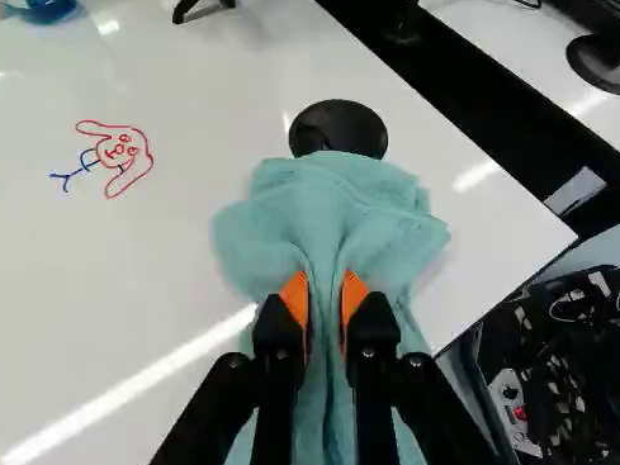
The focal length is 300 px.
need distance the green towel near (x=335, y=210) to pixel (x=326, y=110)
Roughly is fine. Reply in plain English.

Around 13 cm, point to point.

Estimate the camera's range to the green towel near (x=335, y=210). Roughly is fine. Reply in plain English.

The depth is 20 cm.

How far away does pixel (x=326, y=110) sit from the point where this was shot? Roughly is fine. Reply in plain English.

Roughly 28 cm from the viewpoint.

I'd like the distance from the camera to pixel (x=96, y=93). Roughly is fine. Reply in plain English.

Roughly 31 cm from the viewpoint.

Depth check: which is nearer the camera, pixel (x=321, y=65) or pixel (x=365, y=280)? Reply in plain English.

Pixel (x=365, y=280) is the nearer one.

